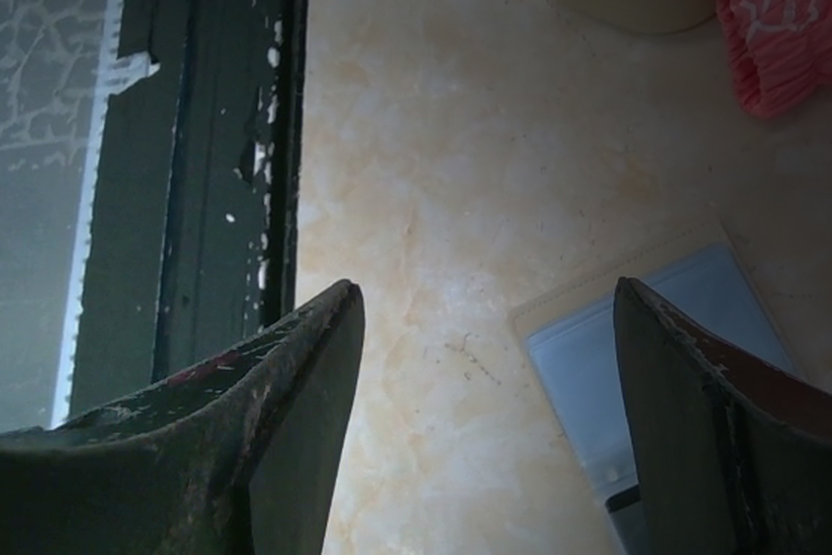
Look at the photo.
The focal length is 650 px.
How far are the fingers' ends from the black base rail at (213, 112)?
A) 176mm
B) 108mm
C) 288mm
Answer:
C
